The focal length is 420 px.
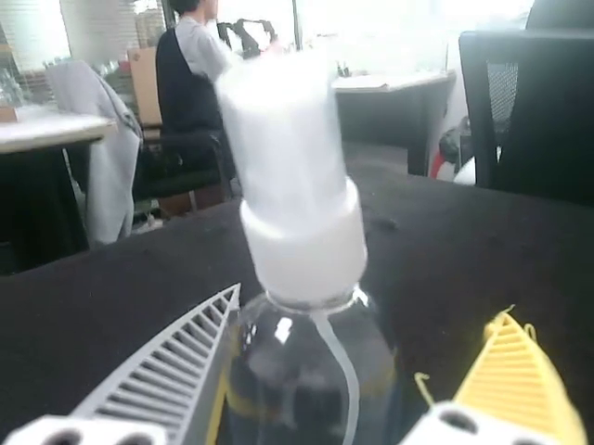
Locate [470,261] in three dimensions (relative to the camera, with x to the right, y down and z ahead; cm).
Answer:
(13.5, 3.3, 31.2)

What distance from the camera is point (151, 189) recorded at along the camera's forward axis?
171.5 centimetres

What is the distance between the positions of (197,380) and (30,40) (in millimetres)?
2538

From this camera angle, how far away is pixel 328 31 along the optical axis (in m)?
2.59

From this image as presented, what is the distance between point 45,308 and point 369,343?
0.26 m

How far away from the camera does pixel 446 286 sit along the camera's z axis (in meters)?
0.28

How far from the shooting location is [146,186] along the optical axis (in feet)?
5.59

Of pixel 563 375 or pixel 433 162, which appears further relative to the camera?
pixel 433 162

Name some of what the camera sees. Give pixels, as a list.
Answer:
- clear bottle [297,372]

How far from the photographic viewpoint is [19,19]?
80.80 inches

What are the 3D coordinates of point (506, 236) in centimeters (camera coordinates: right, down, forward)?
(17.9, 1.7, 34.6)

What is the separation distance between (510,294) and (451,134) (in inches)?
70.15

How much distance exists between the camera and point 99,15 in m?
2.32

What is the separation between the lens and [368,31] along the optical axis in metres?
2.39

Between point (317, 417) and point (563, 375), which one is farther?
point (563, 375)

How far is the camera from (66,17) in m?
2.22

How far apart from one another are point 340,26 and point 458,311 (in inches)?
100.92

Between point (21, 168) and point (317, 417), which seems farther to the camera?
point (21, 168)
